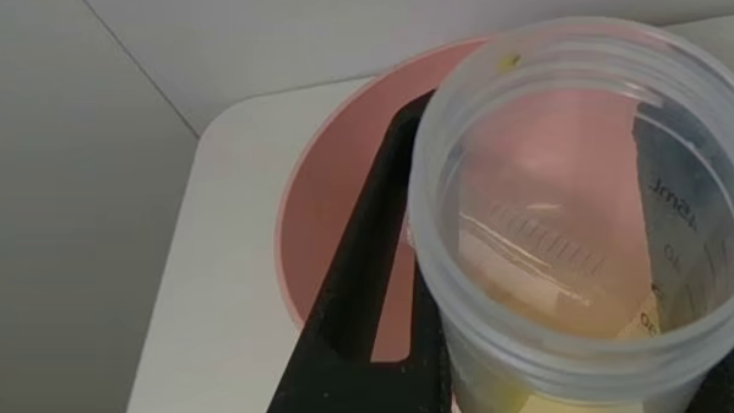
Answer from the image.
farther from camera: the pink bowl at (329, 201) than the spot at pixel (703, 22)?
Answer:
No.
